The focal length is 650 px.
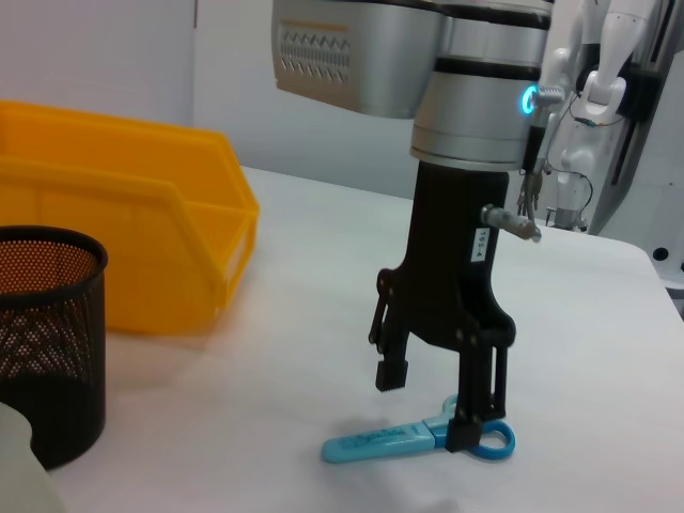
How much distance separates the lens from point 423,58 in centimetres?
27.0

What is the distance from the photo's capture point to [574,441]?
0.418 metres

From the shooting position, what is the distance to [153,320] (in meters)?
0.453

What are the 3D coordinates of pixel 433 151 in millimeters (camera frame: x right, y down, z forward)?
(45, -49, 296)

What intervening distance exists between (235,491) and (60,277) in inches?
6.02

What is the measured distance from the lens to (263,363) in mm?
449

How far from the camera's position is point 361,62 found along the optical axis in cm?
26.6

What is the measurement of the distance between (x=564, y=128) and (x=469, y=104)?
5.928 ft

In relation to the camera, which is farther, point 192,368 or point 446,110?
point 192,368

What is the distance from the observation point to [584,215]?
195.0 cm

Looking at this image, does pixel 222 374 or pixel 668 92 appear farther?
pixel 668 92

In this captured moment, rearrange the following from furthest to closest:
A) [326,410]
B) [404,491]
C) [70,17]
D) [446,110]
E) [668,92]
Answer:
[668,92] → [70,17] → [326,410] → [404,491] → [446,110]

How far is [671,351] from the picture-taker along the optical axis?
54.8 centimetres

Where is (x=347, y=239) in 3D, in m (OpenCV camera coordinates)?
(0.013, -0.020, 0.669)

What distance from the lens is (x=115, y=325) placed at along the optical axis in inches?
18.01

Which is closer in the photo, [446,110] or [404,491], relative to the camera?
[446,110]

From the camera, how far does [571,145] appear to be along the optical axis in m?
1.852

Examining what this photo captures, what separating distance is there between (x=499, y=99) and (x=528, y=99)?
0.047 feet

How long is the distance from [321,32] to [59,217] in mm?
229

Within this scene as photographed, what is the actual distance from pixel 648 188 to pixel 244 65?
1472mm

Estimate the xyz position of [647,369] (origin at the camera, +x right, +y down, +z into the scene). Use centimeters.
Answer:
(24.4, 8.6, 51.4)

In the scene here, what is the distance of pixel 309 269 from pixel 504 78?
342 mm

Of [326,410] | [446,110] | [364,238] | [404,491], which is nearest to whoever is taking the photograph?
[446,110]
